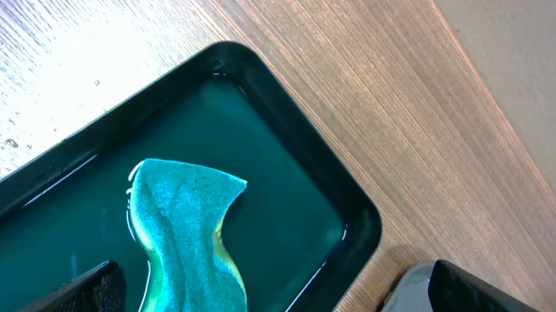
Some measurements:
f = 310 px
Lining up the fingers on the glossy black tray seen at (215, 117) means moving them 47 mm left and 6 mm up.
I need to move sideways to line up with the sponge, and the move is 55 mm left.
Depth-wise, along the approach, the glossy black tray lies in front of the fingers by 155 mm.
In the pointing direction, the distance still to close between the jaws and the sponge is 86 mm.
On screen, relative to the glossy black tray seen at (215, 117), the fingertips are lower.
